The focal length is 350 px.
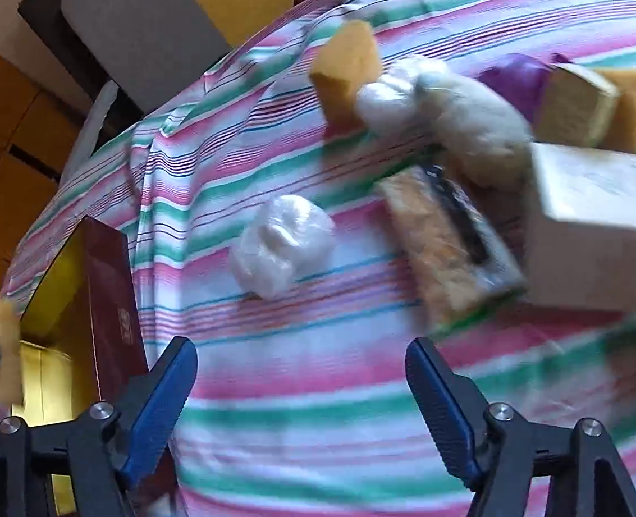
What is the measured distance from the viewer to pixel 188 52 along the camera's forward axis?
2.513 feet

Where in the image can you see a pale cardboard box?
[617, 225]

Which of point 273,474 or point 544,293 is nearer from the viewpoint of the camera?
point 544,293

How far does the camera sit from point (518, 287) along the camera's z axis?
0.458ft

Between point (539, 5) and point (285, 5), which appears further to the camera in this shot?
point (285, 5)

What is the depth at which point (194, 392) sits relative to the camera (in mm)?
215

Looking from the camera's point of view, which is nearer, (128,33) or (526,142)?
(526,142)

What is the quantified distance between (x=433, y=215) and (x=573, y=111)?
3.62 inches

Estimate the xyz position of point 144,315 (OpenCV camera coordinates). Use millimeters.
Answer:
(-152, 51, 273)

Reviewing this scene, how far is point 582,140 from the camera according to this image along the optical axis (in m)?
0.115

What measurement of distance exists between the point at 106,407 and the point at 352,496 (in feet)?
0.454

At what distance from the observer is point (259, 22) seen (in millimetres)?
718

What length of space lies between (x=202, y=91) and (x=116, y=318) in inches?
14.18

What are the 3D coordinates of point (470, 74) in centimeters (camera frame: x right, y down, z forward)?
(11.8, -13.7, 21.7)

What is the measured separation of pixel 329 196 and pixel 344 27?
0.428ft

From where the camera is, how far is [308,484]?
16.1 centimetres

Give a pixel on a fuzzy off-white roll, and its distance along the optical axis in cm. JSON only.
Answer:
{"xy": [476, 124], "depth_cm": 15.2}

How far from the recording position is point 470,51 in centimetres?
22.4

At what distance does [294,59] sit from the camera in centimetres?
29.6
